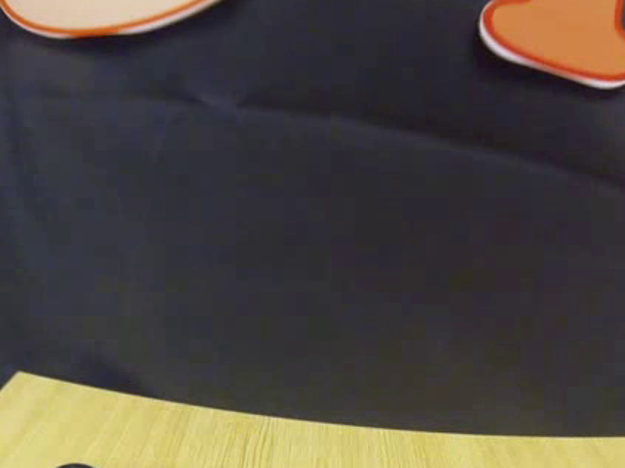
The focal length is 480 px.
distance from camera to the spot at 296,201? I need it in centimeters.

34.8 cm

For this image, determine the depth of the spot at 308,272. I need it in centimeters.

36.8 cm

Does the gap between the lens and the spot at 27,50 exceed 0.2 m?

yep

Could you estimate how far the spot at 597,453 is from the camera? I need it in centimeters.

39.5 cm

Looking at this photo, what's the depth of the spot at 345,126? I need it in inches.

12.8 in

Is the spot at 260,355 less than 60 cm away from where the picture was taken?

yep

